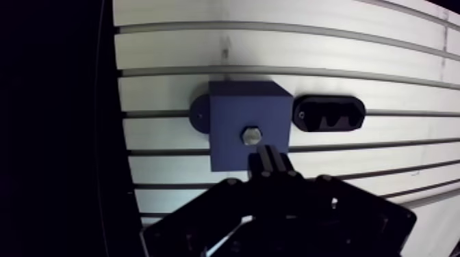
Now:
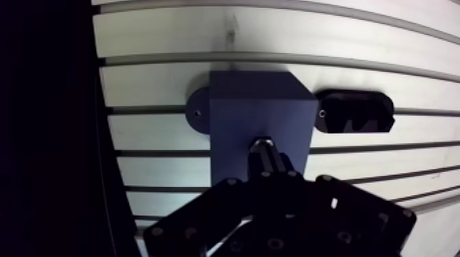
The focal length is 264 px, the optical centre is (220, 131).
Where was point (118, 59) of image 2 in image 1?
[134, 72]
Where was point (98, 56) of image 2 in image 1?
[117, 68]
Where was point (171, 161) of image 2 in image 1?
[176, 159]
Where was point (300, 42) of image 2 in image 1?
[281, 56]
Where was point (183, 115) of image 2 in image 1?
[187, 118]
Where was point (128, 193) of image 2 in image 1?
[136, 190]
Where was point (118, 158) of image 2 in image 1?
[129, 157]
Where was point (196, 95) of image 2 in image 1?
[198, 100]
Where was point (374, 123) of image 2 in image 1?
[345, 120]
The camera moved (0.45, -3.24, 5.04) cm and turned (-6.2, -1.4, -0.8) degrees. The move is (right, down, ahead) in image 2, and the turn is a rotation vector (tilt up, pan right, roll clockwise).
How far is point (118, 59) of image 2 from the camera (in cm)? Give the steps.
In image 1: (134, 72)
Lens distortion: too large to triangulate
Depth: about 22.9 cm
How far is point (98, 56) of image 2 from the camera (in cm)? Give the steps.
In image 1: (117, 68)
Lens distortion: too large to triangulate
Depth: about 21.7 cm
